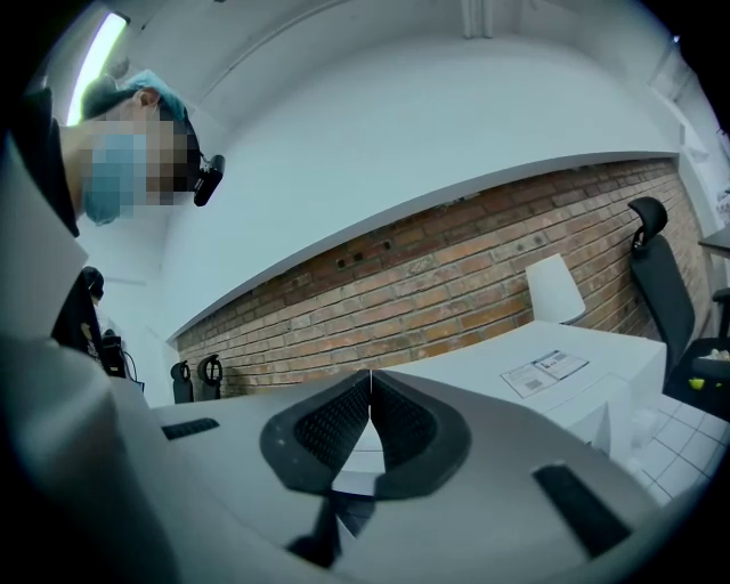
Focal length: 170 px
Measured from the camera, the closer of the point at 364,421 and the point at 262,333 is the point at 364,421.
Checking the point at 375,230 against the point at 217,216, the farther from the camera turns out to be the point at 217,216.
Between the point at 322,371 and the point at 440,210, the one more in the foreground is the point at 440,210.
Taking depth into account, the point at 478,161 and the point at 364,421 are 66.8 centimeters apart.
